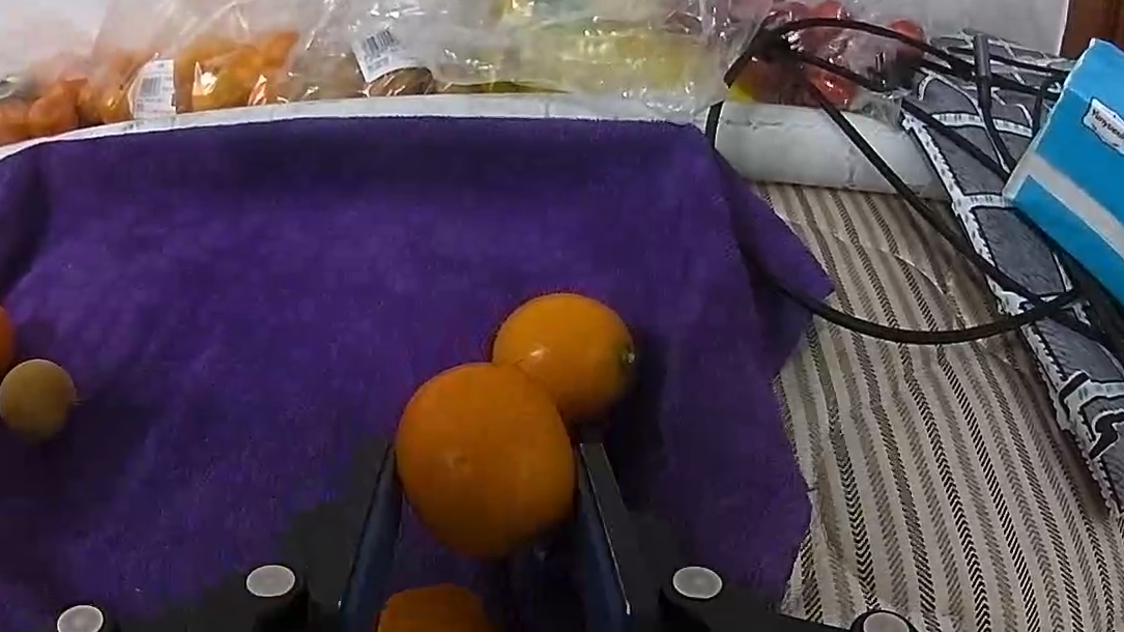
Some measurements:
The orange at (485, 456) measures 0.03 metres across.
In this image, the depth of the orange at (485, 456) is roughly 0.10 metres.
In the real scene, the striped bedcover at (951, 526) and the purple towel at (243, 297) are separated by 0.23 metres, point to point.
